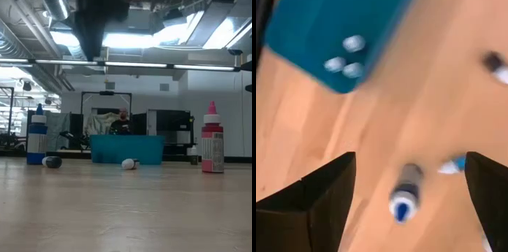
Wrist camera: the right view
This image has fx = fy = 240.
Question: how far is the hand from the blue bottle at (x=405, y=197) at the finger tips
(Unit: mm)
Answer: About 158 mm from the blue bottle at (x=405, y=197).

